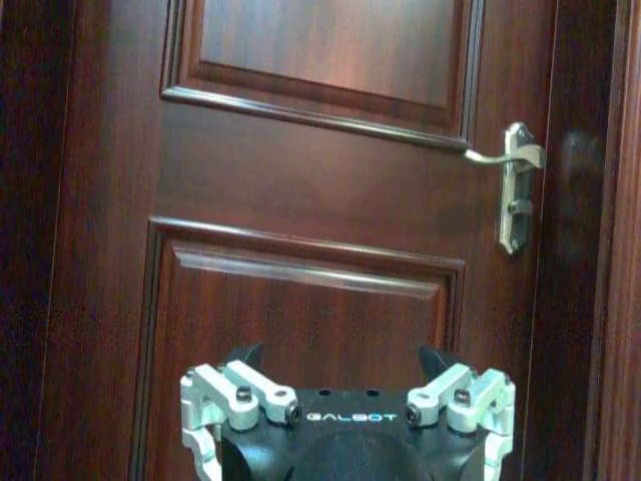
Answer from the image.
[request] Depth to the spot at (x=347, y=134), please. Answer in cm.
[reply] It's about 46.5 centimeters away.
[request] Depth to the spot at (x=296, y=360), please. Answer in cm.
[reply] It's about 45.7 centimeters away.
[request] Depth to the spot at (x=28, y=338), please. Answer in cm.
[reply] It's about 39.0 centimeters away.
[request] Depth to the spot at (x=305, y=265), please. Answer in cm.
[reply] It's about 45.9 centimeters away.
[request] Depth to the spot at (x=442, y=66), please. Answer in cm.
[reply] It's about 48.1 centimeters away.
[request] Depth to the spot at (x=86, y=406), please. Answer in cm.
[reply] It's about 42.5 centimeters away.
